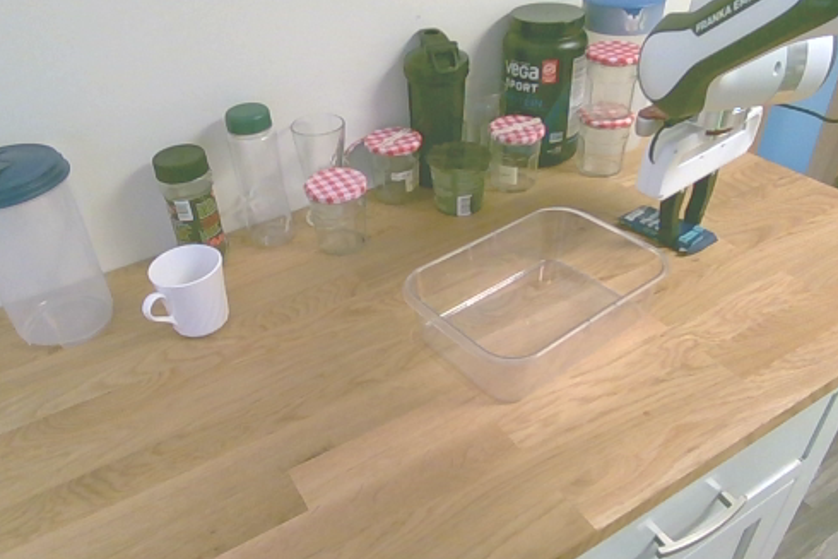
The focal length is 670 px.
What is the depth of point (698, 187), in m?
0.86
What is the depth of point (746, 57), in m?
0.55
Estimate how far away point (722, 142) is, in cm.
80.5
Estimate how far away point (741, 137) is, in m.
0.83
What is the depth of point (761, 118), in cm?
82.5
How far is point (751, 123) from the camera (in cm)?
82.6
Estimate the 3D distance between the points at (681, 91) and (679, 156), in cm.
15.3
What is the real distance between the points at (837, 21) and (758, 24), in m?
0.06
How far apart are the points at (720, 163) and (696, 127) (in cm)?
8.8
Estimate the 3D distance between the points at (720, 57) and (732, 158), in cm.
30.9
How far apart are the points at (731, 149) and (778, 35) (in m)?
0.34
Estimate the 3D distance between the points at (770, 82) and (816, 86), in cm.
5.1
